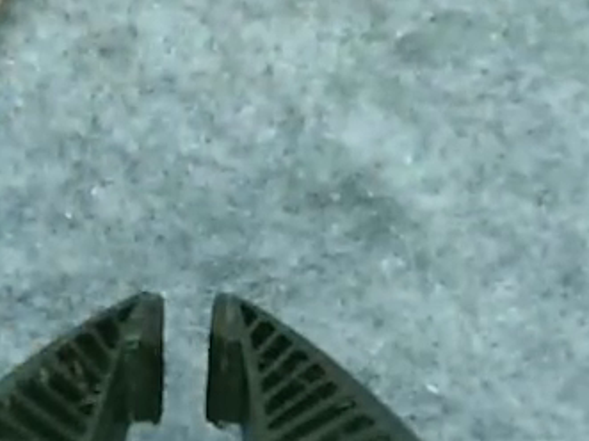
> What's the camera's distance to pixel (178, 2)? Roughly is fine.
137 mm.
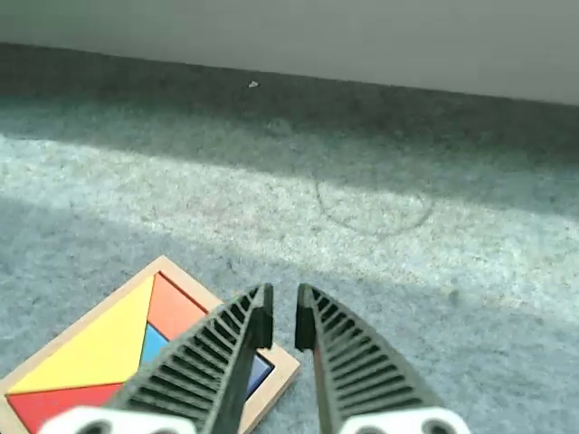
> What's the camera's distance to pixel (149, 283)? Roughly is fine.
257 mm.
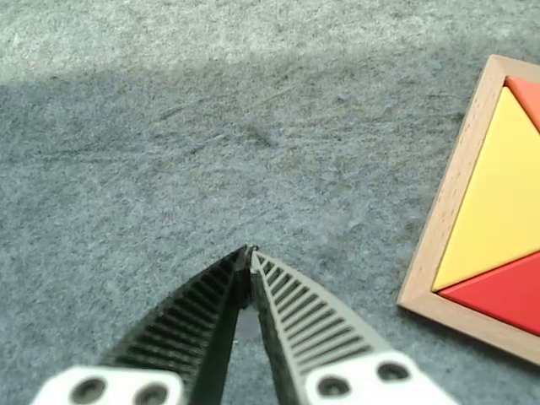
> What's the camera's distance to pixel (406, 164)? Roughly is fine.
172 mm.
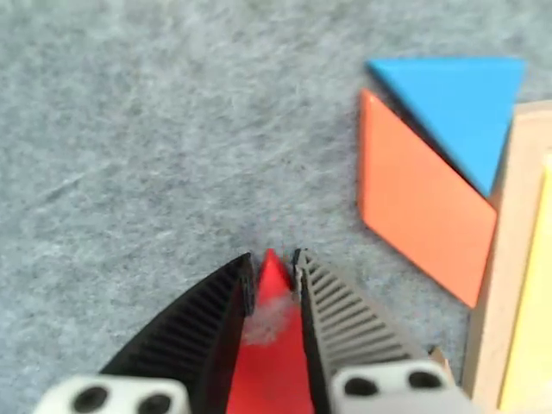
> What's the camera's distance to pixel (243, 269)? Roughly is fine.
109 mm.
